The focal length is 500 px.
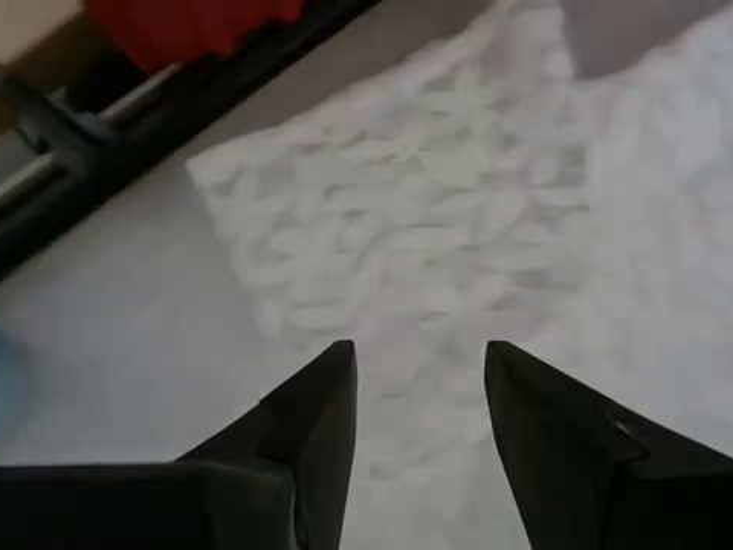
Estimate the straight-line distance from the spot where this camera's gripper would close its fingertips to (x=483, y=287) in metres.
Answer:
0.086

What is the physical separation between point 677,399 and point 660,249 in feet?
0.177

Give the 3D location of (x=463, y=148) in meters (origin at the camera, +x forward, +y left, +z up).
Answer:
(0.206, -0.041, 0.053)

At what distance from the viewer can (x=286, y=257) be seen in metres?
0.204

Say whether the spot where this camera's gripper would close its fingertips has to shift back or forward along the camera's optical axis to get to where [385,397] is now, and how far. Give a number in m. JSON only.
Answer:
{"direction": "forward", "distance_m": 0.072}

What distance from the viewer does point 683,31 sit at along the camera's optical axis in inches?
8.07

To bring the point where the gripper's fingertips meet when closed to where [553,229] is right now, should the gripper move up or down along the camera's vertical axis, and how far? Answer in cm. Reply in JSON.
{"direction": "up", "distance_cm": 3.7}

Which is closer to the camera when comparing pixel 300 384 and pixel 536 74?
pixel 300 384

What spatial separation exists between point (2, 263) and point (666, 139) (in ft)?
0.939

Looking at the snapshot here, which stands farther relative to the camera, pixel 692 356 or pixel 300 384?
pixel 692 356

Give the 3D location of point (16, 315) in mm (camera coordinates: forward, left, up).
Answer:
(216, 153, -18)

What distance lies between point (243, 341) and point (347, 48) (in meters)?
0.142

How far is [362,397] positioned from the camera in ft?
0.598

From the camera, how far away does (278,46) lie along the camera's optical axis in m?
0.225

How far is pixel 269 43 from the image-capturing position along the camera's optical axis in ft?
0.737

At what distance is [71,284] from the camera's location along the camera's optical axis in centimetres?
21.7

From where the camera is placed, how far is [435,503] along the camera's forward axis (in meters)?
0.168

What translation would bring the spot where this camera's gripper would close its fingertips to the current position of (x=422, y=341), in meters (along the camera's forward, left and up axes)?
(0.076, -0.009, -0.005)

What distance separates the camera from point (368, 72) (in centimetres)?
22.5

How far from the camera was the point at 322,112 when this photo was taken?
0.222m

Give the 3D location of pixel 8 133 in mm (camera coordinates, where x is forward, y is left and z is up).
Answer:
(231, 167, 66)

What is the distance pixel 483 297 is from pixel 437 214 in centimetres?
3.8

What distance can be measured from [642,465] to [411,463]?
0.126 metres

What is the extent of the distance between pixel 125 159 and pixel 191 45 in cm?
5.8
